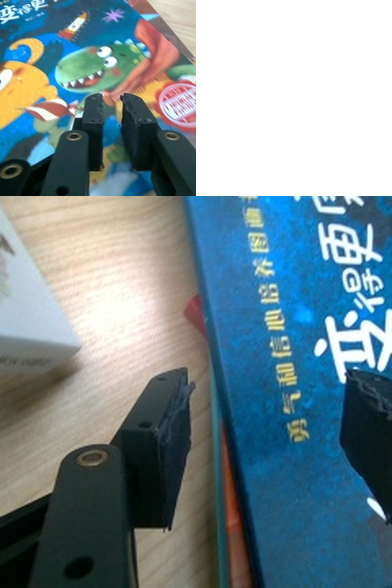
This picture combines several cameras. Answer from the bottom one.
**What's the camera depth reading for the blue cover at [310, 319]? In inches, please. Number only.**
4.7

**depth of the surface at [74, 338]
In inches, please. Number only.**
4.5

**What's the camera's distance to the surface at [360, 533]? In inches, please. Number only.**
4.4

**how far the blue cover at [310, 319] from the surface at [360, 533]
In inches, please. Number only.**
2.9

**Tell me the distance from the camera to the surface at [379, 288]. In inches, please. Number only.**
5.3

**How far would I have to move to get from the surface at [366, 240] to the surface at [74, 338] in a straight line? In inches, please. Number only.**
4.6

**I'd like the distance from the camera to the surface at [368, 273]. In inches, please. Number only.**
5.2

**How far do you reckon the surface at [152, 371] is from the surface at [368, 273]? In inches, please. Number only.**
3.6

